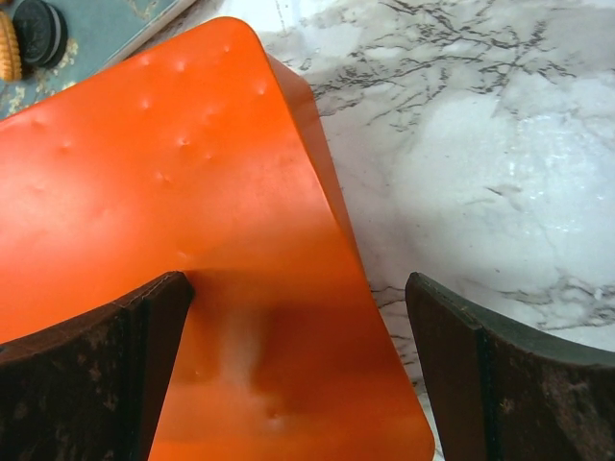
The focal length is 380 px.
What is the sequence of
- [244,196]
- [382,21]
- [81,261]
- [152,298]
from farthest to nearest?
[382,21] > [81,261] > [244,196] > [152,298]

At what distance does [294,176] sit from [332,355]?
69 millimetres

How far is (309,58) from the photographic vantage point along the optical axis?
0.689 ft

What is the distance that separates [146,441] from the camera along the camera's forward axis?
0.111m

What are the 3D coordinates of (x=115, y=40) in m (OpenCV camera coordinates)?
(-0.136, -0.134, 0.260)

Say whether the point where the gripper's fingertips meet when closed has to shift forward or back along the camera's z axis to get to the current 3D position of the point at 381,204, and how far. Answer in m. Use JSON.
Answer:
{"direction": "forward", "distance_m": 0.051}

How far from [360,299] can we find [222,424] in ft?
0.255

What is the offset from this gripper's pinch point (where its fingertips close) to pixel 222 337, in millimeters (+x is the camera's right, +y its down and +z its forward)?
(-29, 22, 1)

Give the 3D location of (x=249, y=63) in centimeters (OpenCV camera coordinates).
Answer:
(-2.3, -6.5, 14.3)

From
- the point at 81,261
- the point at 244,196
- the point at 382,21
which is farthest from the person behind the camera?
the point at 382,21

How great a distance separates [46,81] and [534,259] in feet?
1.169

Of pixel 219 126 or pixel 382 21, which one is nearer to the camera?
pixel 219 126

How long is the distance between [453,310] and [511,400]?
0.103 feet

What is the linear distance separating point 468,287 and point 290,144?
0.115 meters

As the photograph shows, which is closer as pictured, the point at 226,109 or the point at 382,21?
the point at 226,109

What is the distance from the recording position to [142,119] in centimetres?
15.2

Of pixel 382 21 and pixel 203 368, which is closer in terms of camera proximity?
pixel 203 368

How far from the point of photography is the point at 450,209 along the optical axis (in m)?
0.187

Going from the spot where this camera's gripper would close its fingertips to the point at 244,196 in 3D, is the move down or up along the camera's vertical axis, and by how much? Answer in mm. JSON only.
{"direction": "up", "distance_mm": 33}

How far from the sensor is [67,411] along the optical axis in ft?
0.249

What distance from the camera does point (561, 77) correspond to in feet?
0.540

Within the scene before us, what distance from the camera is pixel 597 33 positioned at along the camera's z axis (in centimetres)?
15.8

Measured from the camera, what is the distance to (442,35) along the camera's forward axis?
0.182 m

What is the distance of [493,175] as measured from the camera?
17.8 cm

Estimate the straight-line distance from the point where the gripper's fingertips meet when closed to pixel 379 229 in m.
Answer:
0.071

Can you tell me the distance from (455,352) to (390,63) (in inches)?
5.97

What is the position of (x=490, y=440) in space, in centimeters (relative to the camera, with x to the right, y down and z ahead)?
(3.9, 4.5, 8.1)
